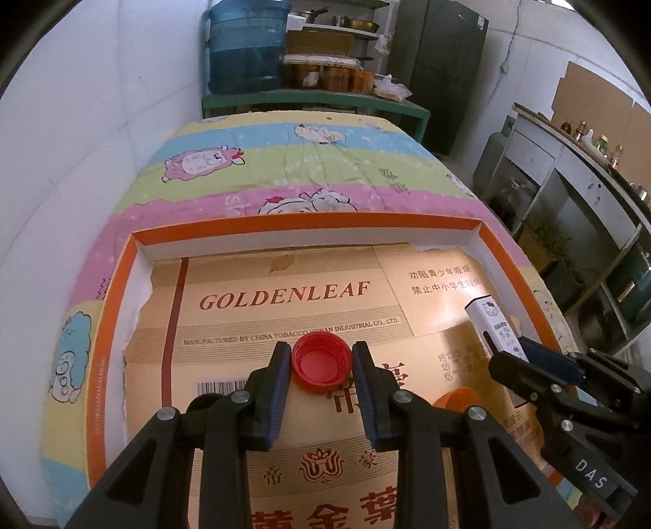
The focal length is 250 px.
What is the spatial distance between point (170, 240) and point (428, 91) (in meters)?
2.025

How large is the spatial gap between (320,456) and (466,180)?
2.054 meters

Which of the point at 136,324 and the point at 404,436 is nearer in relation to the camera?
the point at 404,436

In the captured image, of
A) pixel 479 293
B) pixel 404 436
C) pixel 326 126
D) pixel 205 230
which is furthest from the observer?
pixel 326 126

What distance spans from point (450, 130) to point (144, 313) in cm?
231.6

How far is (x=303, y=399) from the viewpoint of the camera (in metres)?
0.117

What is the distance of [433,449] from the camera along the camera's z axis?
5.2 cm

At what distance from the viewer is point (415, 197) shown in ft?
0.876

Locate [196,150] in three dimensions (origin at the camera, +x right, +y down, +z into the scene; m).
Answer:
(-0.190, -0.203, 0.303)

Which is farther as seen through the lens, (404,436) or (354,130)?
(354,130)

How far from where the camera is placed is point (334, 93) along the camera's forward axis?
0.659 metres

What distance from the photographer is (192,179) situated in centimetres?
24.7

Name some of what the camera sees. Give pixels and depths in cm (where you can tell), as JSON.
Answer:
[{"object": "white wall", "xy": [81, 122]}, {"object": "striped cartoon quilt", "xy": [309, 163], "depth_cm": 28.6}, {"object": "blue water jug", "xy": [244, 49]}, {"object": "red bottle cap", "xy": [322, 360], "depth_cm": 12.5}]

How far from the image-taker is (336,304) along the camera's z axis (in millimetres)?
159

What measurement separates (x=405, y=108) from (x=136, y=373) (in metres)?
0.990

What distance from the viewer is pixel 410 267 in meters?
0.187

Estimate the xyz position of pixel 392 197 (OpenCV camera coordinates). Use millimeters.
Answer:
(77, -96, 257)

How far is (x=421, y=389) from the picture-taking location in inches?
4.97
